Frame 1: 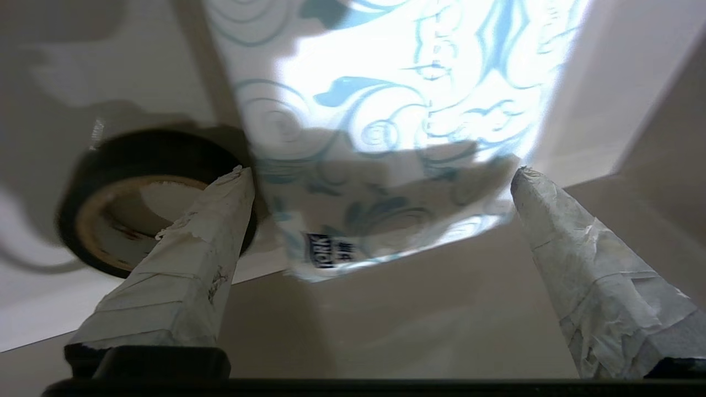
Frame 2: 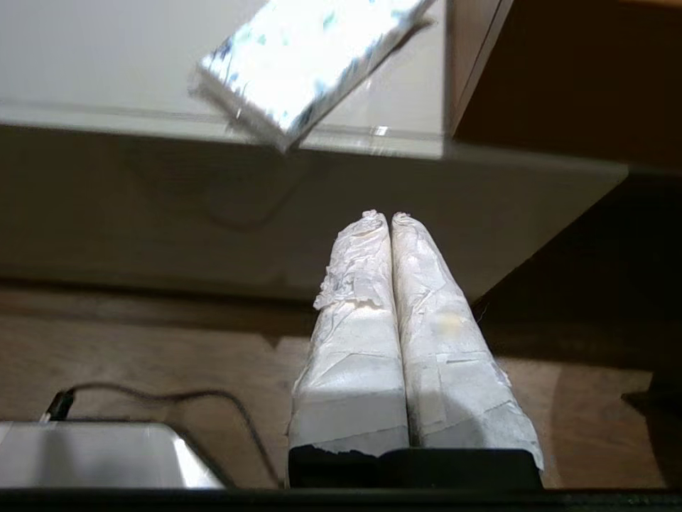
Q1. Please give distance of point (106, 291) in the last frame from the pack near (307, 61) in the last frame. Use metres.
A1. 0.764

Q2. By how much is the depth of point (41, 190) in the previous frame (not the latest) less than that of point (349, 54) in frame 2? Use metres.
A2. 0.095

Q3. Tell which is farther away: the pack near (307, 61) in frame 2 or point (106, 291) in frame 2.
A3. point (106, 291) in frame 2

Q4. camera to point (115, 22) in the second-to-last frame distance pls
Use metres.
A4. 0.222

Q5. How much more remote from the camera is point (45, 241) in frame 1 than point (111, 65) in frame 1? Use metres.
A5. 0.079

